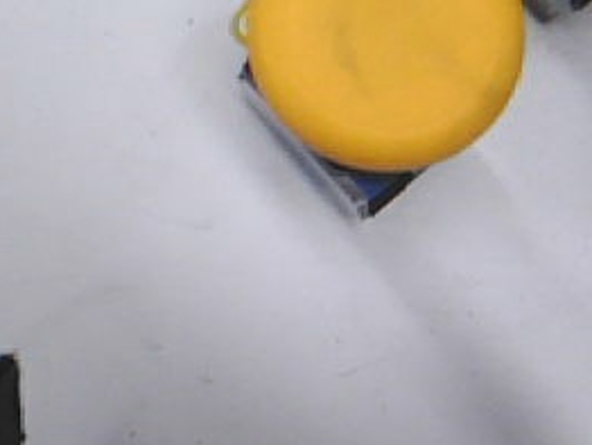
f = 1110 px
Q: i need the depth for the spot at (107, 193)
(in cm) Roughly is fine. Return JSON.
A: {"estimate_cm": 22}
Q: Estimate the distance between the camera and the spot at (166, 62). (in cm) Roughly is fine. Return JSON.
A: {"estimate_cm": 22}
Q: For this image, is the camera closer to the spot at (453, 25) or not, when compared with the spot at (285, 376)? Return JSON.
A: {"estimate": true}
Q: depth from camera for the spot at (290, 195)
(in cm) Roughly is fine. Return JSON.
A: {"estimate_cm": 22}
